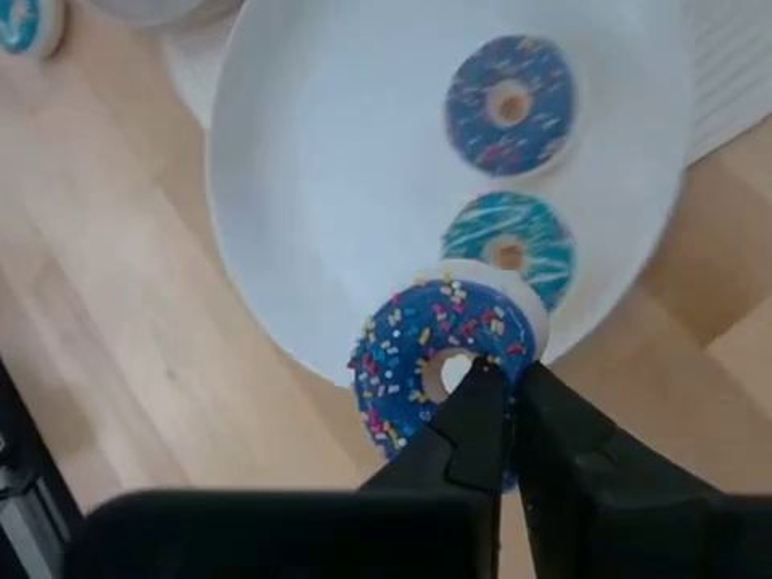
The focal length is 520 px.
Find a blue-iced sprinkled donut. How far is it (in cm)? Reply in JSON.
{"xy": [512, 90], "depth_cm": 17.5}
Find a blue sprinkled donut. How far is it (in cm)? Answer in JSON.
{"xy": [451, 314], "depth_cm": 10.8}
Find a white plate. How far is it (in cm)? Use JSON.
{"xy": [343, 184], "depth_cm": 22.5}
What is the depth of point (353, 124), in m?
0.22
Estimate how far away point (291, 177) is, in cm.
23.5
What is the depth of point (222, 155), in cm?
23.1
